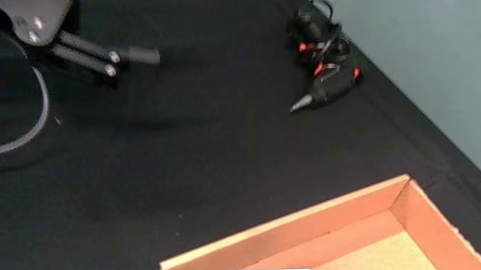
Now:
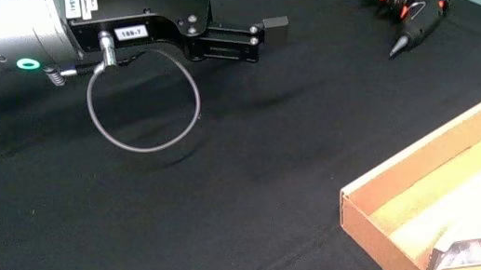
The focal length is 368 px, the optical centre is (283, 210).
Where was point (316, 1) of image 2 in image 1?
[244, 27]
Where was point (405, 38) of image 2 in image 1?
[309, 97]
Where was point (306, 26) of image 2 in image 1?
[222, 51]
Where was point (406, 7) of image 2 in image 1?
[321, 65]
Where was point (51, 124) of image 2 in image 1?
out of view
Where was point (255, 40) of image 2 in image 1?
[112, 70]
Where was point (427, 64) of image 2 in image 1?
[323, 130]
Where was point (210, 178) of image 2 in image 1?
[42, 200]
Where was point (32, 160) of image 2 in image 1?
out of view
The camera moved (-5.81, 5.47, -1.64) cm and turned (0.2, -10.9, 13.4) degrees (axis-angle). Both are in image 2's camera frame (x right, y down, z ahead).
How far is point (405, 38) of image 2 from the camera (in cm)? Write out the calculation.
Same point in image 1: (309, 97)
Lens distortion: small
Without the rotation = (309, 97) rotated by (-0.2, 10.9, -13.4) degrees = (353, 84)
Shift in x = 353 − 405 = -52 px
Pixels from centre = 353 − 283 = 70 px
Depth = (focal length × move right − pixels from centre × move ahead) / shift = (368 × (-5.81) − 70 × (-1.64)) / (-52) = (-2138.08 − (-114.8)) / (-52) = -2023.28 / (-52) = 38.9 cm
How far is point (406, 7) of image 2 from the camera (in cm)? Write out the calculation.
Same point in image 1: (321, 65)
Lens distortion: small
Without the rotation = (321, 65) rotated by (-0.2, 10.9, -13.4) degrees = (357, 49)
Shift in x = 357 − 406 = -49 px
Pixels from centre = 357 − 283 = 74 px
Depth = (focal length × move right − pixels from centre × move ahead) / shift = (368 × (-5.81) − 74 × (-1.64)) / (-49) = (-2138.08 − (-121.36)) / (-49) = -2016.72 / (-49) = 41.2 cm
